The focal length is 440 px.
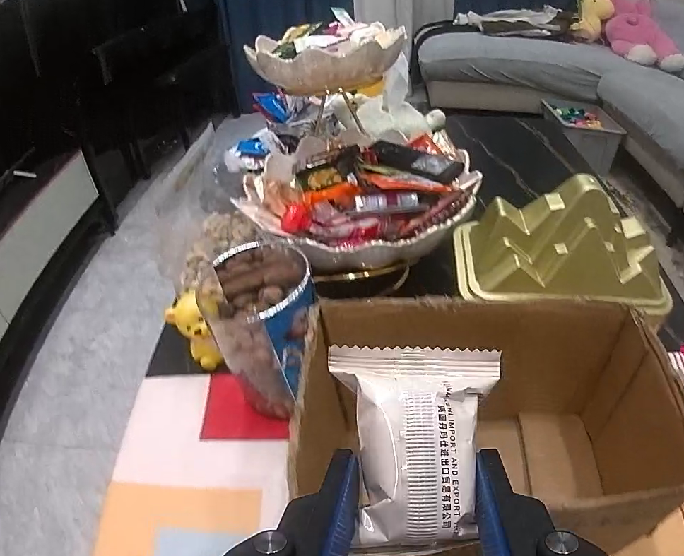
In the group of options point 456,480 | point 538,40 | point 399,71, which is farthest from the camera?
point 538,40

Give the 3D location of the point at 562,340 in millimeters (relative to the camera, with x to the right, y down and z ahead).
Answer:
(161, 43, 288)

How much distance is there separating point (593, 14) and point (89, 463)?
283.7 centimetres

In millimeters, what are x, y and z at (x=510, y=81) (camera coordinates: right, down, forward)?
(648, -841, 1576)

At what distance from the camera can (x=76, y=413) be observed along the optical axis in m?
0.958

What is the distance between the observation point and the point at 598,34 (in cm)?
178.5

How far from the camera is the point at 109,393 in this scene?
0.993 metres

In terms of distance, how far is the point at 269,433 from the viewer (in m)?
0.392

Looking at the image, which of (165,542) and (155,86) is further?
(155,86)

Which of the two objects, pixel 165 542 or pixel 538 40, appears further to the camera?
pixel 538 40

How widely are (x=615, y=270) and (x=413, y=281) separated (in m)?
0.253

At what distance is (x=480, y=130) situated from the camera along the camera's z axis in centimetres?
87.2

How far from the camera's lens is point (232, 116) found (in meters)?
2.445

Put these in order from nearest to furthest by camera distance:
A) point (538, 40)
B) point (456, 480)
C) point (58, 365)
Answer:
point (456, 480)
point (58, 365)
point (538, 40)

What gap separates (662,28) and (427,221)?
236.6 cm

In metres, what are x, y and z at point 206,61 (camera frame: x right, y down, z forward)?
(-0.720, -1.116, 1.960)

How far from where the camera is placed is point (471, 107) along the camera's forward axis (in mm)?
1692

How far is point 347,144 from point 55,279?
128.8cm

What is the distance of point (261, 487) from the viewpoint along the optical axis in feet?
1.148

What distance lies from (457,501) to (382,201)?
0.380 meters

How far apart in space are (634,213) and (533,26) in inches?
40.69

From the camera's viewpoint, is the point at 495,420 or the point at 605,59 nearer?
the point at 495,420

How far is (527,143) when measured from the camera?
821mm
